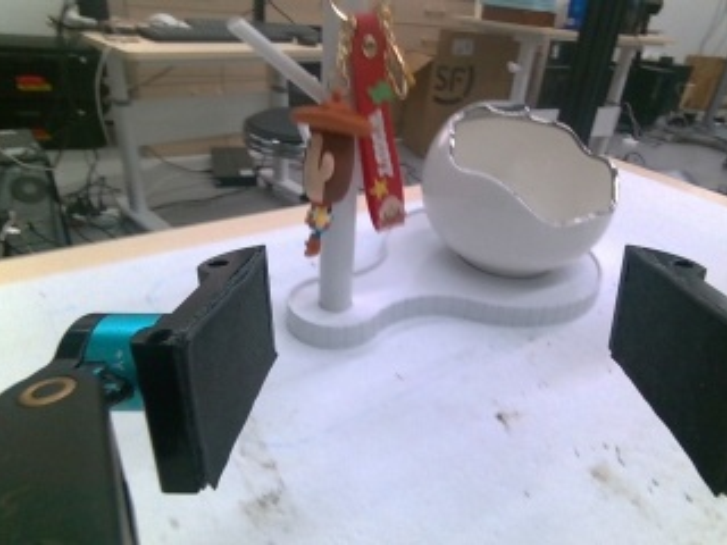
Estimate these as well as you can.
est. distance the eggshell-shaped bowl at (512, 196) to the small figure keychain at (337, 126) (mm): 128
width of the eggshell-shaped bowl at (512, 196) in scene (mm): 125
nearest to cam (the eggshell-shaped bowl at (512, 196)|the small figure keychain at (337, 126)): small figure keychain
